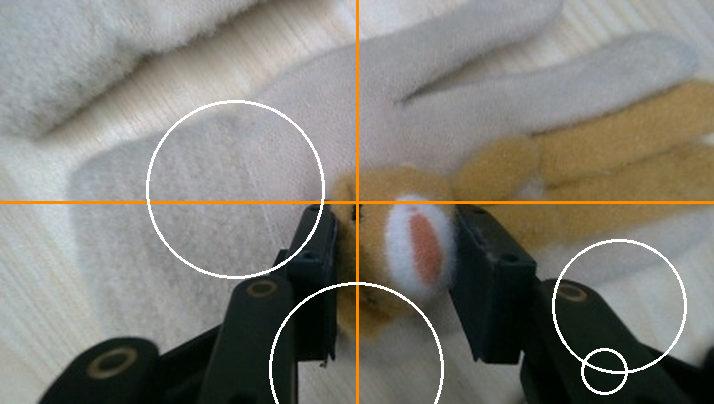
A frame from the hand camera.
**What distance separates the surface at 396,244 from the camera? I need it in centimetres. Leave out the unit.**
7.4

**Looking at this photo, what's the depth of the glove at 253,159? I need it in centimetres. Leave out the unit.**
11.4

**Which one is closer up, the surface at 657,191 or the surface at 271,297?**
surface at 271,297

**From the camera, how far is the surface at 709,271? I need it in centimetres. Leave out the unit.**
11.7

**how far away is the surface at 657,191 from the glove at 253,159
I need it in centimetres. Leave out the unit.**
12.3

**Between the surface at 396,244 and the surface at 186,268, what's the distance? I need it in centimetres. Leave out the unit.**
7.7

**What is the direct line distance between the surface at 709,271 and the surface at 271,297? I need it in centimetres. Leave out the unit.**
13.9

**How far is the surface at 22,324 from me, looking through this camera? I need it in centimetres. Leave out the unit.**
11.5

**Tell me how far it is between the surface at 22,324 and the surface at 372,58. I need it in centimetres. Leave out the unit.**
13.9

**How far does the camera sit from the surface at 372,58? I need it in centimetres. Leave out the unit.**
11.7

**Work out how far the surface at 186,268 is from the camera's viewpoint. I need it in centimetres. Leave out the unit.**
11.7

